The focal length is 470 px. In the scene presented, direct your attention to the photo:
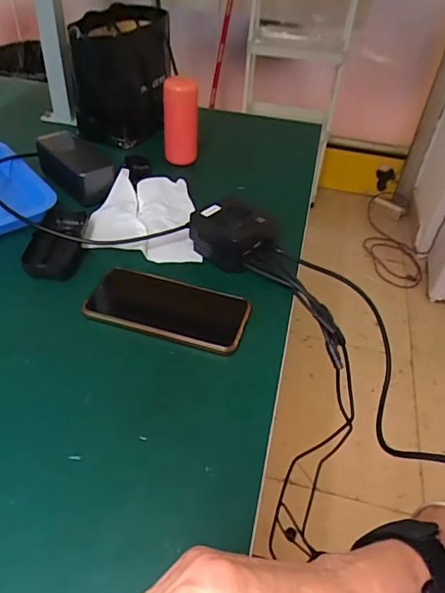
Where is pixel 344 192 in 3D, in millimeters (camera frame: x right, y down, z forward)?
(639, -543, 2462)

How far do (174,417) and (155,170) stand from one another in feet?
1.465

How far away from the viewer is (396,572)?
9.08 inches

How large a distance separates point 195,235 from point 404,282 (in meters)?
1.583

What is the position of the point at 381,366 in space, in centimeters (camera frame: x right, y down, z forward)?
(50.0, 22.1, 148.3)

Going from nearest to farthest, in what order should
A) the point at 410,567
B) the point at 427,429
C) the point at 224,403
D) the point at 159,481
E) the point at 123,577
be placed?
the point at 410,567, the point at 123,577, the point at 159,481, the point at 224,403, the point at 427,429

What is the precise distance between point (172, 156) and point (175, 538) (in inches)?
24.02

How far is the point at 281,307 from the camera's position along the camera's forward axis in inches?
20.23

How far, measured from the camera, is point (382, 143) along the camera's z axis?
2504mm

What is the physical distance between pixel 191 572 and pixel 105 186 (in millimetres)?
537

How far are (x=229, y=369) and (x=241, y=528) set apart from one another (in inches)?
5.78

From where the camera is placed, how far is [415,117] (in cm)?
244.4

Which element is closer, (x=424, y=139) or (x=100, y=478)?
(x=100, y=478)

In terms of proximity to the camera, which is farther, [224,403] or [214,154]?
[214,154]

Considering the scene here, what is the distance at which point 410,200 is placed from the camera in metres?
2.354

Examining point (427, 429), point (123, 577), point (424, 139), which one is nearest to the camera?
point (123, 577)

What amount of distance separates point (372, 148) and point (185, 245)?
7.222 feet

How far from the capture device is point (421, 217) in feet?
7.344

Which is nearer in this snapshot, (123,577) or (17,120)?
(123,577)

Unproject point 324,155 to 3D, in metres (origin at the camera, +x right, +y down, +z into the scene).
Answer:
(0.510, -0.708, 2.360)

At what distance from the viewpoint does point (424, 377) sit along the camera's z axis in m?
1.530

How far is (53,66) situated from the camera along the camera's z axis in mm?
752

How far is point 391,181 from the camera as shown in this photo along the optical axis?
8.265 ft
